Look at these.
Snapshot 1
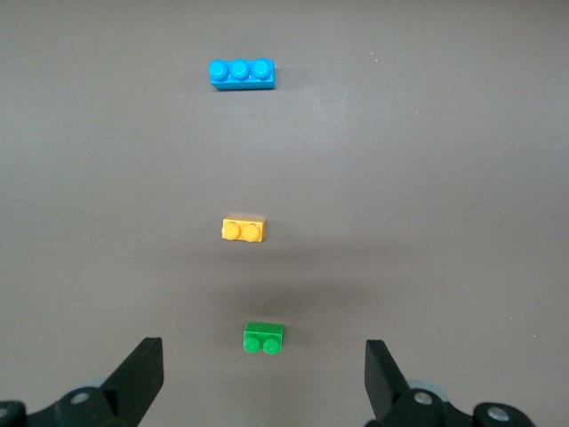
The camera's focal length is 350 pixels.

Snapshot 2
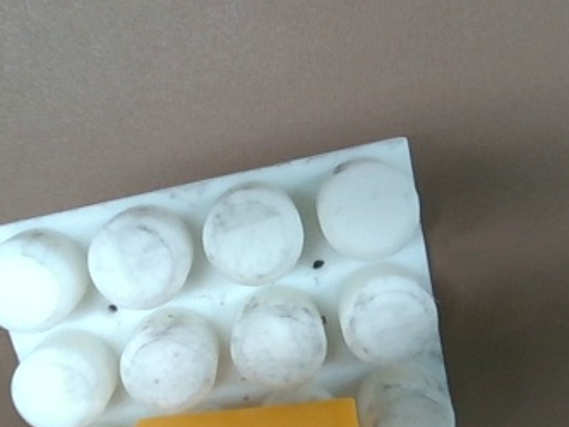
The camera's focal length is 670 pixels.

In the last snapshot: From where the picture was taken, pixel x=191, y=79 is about 18.9 centimeters away.
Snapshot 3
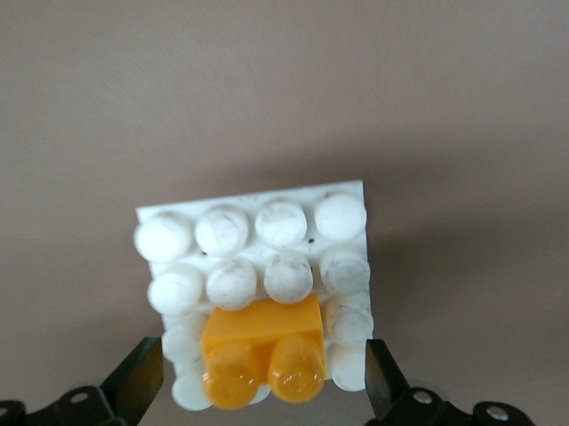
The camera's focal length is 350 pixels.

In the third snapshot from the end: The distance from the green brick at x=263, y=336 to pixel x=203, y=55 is 45.9 centimeters.
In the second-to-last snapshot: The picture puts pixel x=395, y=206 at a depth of 17.5 centimeters.
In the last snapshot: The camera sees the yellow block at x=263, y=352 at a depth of 15.1 centimeters.
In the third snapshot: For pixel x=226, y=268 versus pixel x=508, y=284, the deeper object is pixel x=508, y=284.
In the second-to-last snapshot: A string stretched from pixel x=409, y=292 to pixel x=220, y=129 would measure 7.0 centimeters.
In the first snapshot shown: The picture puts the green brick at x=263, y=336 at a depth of 56.1 centimeters.
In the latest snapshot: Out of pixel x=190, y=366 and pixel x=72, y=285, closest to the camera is pixel x=190, y=366.
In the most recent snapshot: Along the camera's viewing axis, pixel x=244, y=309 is 17.1 centimeters out.
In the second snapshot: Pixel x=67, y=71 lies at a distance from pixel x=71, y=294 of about 6.2 centimeters.
